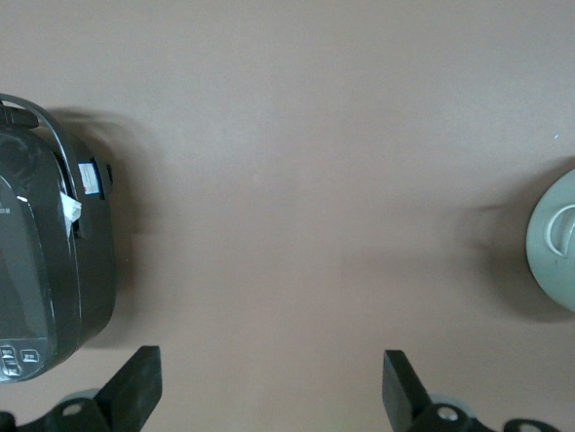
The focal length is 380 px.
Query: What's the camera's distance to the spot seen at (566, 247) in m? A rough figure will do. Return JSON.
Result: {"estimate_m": 0.48}
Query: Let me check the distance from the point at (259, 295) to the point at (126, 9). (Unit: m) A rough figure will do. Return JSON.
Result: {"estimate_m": 0.51}
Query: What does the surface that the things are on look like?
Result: Plain, smooth and beige
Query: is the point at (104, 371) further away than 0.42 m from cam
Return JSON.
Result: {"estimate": true}
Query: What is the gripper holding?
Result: Nothing
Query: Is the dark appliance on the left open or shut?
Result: Shut
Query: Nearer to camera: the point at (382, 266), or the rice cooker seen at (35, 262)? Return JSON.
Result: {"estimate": "rice cooker seen at (35, 262)"}
